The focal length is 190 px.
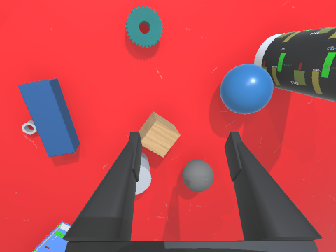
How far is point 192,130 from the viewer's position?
251 mm

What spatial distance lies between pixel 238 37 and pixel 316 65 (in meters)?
0.094

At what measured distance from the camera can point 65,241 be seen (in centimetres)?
26.3

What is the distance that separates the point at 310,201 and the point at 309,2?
0.342 meters

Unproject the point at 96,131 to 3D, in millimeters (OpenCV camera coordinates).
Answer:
(-86, 7, 227)

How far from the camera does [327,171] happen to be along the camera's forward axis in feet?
1.095

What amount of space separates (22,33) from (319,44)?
0.268 metres

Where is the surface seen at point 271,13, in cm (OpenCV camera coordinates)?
(12.2, -13.2, 21.6)

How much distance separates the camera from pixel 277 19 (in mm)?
219

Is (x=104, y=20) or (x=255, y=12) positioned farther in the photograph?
(x=255, y=12)

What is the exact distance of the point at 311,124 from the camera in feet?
0.941

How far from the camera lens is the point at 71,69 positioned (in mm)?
198

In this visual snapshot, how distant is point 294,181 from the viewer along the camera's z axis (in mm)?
327

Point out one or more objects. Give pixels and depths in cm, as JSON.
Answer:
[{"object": "cube", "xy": [158, 134], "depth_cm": 20.7}, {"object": "block", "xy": [50, 116], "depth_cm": 18.8}, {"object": "nut", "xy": [26, 129], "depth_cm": 20.8}, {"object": "ball", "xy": [246, 89], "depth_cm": 18.7}, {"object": "gear", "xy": [145, 18], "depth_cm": 18.1}]

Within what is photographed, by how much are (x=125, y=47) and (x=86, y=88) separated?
6.2 cm

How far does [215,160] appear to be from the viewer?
277 mm

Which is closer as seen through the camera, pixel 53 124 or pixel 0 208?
pixel 53 124
